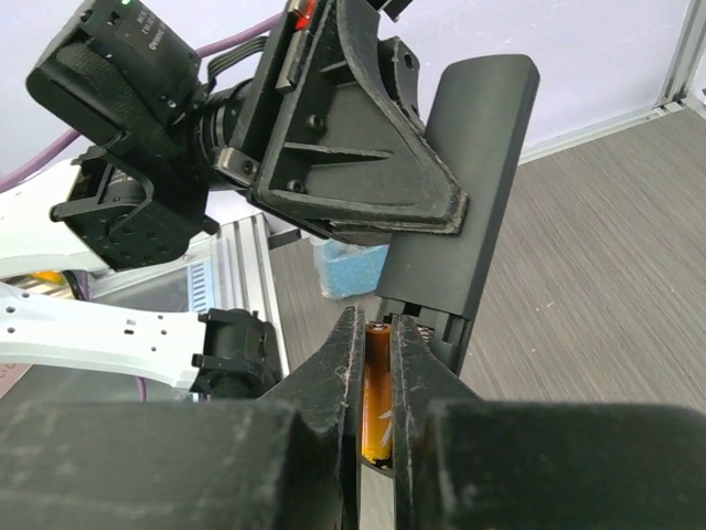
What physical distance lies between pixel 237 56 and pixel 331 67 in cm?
6.2

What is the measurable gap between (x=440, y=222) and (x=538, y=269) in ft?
1.636

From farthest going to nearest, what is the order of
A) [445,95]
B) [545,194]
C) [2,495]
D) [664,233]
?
[545,194] > [664,233] > [445,95] > [2,495]

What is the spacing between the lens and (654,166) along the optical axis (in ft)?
2.173

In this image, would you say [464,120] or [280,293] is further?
[280,293]

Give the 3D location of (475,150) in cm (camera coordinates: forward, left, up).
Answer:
(16.0, -4.2, 3.9)

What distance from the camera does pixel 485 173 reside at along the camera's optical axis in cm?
15.6

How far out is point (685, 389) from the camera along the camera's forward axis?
478 mm

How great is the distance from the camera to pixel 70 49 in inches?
8.67

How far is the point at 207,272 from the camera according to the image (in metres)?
0.738

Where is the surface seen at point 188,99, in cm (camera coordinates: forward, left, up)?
(25.4, 8.5, 8.6)

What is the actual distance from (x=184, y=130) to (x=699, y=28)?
789 millimetres

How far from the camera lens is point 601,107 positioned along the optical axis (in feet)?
2.560

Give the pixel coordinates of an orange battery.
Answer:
[376, 392]

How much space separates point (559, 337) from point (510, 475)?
1.874 ft

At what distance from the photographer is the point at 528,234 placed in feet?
2.109

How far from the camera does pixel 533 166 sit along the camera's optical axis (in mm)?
717
